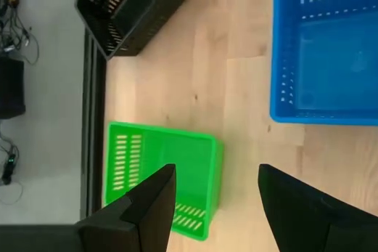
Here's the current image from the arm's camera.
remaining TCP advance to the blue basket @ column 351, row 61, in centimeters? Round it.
14
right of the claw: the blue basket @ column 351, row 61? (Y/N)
Y
